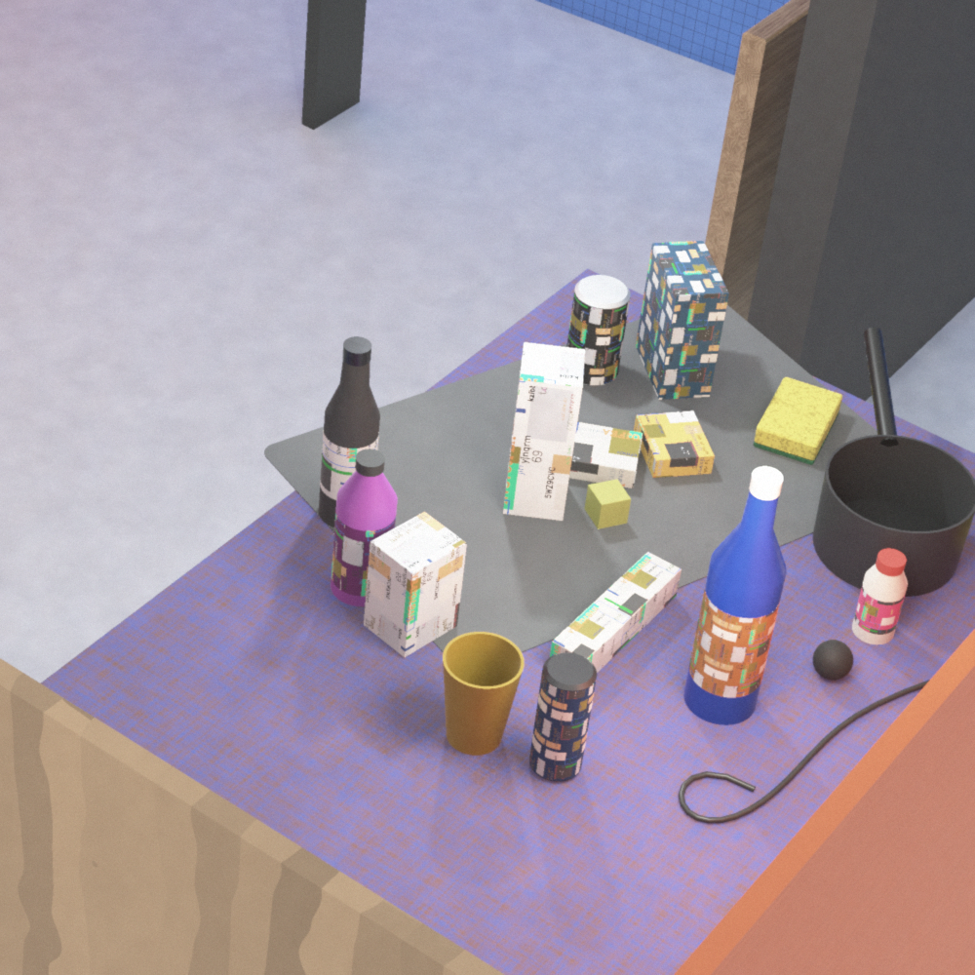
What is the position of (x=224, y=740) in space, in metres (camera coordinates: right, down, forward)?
(-0.261, 0.252, 2.440)

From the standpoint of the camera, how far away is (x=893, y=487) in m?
2.808

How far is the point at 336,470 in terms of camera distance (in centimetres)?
265.0

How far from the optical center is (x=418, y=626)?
100.01 inches

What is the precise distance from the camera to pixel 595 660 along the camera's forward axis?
254.0 centimetres

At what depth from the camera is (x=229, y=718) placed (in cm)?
246.5

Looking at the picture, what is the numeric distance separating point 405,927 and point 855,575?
3.865 ft

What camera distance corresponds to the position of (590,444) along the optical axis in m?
2.814

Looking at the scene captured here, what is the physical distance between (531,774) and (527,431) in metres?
0.414

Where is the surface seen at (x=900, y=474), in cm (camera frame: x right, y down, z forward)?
(47.0, -1.5, 279.6)

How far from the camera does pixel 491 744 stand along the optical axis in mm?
2452

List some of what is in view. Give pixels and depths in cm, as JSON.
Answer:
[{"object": "box", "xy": [620, 611], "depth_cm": 257.9}]

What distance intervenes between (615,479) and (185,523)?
1.448 m

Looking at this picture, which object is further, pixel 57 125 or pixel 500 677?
pixel 57 125

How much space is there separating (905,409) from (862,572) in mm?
1880

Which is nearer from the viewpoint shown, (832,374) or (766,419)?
(766,419)

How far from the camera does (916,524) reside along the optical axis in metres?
2.794

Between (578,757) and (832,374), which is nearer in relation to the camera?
(578,757)
